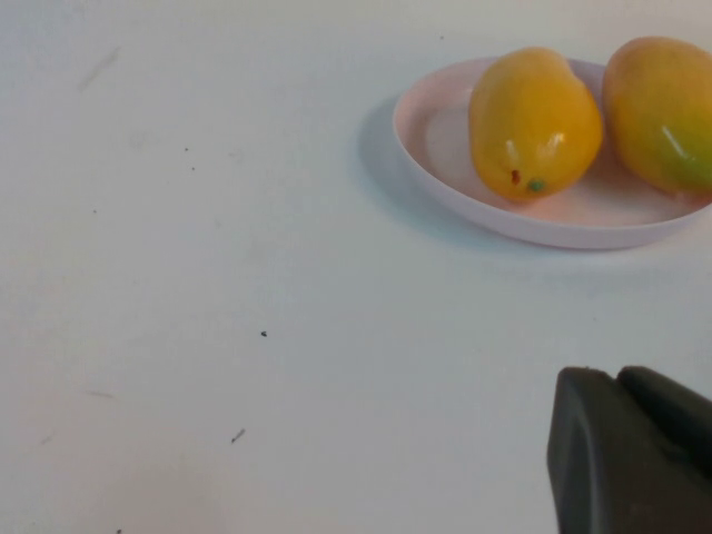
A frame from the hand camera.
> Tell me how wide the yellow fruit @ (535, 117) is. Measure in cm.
~6 cm
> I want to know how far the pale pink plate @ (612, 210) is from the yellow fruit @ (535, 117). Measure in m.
~0.07 m
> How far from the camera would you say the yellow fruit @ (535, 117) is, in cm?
~31 cm
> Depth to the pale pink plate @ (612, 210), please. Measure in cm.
~35 cm
